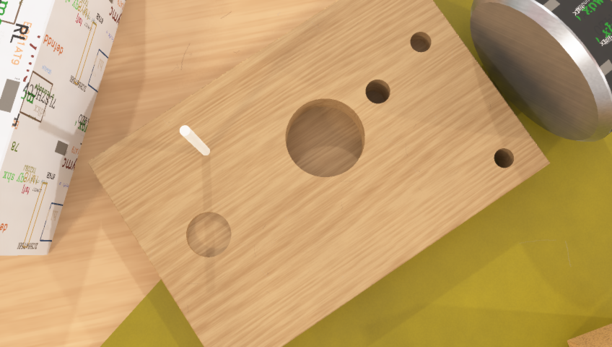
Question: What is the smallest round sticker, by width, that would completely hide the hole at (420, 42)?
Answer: 1.0 cm

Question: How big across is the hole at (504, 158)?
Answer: 0.9 cm

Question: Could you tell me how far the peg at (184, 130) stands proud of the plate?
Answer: 5.3 cm

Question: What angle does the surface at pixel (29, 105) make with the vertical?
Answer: 0 deg

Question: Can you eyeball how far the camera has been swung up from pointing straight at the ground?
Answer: 7 deg

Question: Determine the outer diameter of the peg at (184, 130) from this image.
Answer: 0.4 cm

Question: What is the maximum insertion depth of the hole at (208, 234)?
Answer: 0.3 cm

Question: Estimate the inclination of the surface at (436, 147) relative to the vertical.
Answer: 90 deg

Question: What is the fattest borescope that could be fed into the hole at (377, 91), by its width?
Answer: 1.2 cm

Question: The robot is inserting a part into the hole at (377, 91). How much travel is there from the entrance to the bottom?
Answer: 2.3 cm

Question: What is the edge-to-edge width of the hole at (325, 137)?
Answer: 3.8 cm

